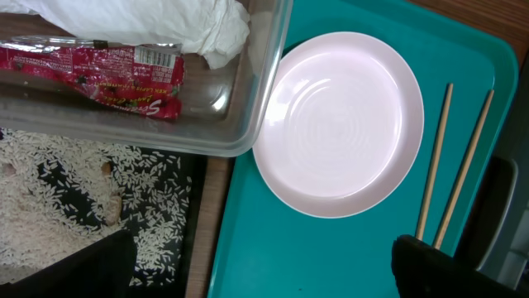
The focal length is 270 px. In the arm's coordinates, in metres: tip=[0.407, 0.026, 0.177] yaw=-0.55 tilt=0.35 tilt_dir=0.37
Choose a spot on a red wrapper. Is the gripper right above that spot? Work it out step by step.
Red wrapper: at (129, 77)
Where the gripper would land: (225, 152)
Offset right in the picture ~ -0.080 m
Offset up in the picture ~ 0.069 m
Picture right, in the arm's axes = (cos(yaw), sin(yaw)) = (cos(-0.55), sin(-0.55)) = (0.853, -0.523)
Picture up, in the arm's axes = (-sin(yaw), cos(yaw)) = (0.523, 0.853)
Move = offset right * picture right + offset up * picture up = -0.080 * (0.853, -0.523) + 0.069 * (0.523, 0.853) = (-0.032, 0.101) m
Goal = tip + move = (0.407, 0.026) + (-0.032, 0.101) = (0.375, 0.127) m
Distance to move = sqrt((-0.032)**2 + 0.101**2) = 0.106 m
Lined up (within 0.02 m)? 0.106 >= 0.02, so no
